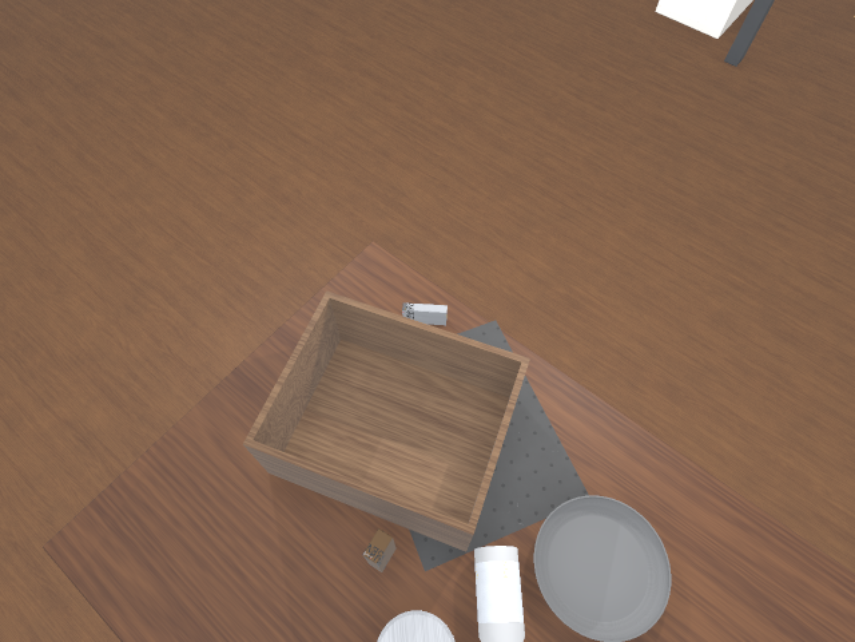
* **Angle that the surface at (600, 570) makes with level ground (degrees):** 0
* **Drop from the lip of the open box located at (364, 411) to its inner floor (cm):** 11
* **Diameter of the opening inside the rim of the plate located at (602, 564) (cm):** 15
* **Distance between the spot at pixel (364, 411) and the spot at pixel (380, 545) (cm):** 19
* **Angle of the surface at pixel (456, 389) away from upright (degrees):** 90
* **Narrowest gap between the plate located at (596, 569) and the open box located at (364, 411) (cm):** 7
